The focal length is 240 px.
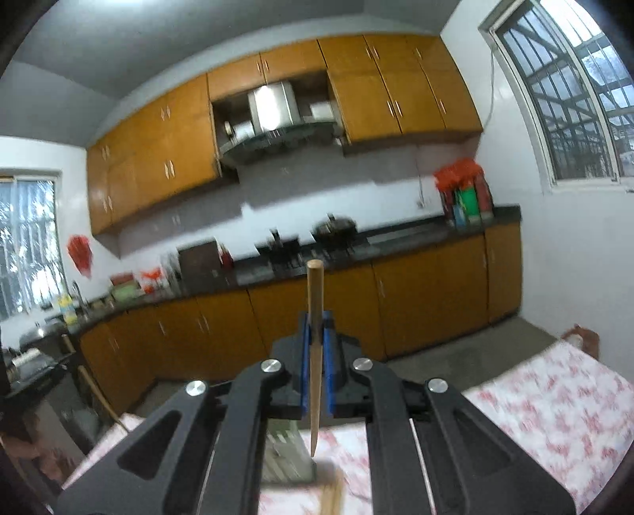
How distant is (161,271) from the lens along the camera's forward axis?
2028mm

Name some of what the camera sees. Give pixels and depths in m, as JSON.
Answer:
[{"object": "green utensil holder", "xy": [287, 455], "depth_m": 0.253}]

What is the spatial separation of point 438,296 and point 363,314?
0.50 m

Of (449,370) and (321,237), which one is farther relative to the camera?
(321,237)

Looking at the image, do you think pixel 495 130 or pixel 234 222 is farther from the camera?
pixel 234 222

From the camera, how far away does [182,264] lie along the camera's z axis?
1976 millimetres

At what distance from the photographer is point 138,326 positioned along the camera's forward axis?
5.073 feet

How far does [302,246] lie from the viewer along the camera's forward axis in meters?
1.96

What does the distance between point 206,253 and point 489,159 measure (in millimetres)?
2510

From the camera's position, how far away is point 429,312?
1.42 metres

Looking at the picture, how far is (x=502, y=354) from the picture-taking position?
1124 mm

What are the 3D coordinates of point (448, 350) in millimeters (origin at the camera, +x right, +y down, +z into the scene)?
(914, 636, 1410)

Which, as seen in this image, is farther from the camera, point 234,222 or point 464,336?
point 234,222

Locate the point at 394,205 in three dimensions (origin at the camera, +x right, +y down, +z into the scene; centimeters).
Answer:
(64.3, -42.9, 188.3)

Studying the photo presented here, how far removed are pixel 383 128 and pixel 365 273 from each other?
38.99 inches

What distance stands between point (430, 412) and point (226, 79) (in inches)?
83.30

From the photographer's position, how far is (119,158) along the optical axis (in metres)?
1.54

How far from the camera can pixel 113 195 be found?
5.252ft
